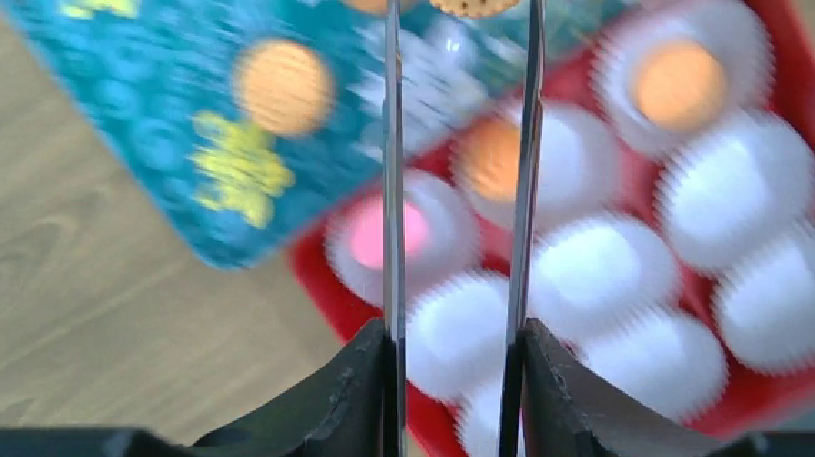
(1) How far off is the red box at (758, 399) from the round tan cookie at (283, 84) (inches)? Answer in a sentence.
Solution: Taking depth into account, the round tan cookie at (283, 84) and the red box at (758, 399) are 11.7 inches apart.
(2) In the real world, how wide is the round tan cookie at (283, 84) (inches)? Answer in a sentence.
Solution: The estimated width of the round tan cookie at (283, 84) is 2.0 inches.
(3) Distance of the round tan cookie at (283, 84) from the lens (inches)? Answer in a sentence.
Solution: The estimated depth of the round tan cookie at (283, 84) from the camera is 11.4 inches.
(4) Guess how far the red box is from the lens. Give it in inches. Answer in a sentence.
Solution: By my estimate, the red box is 11.5 inches from the camera.
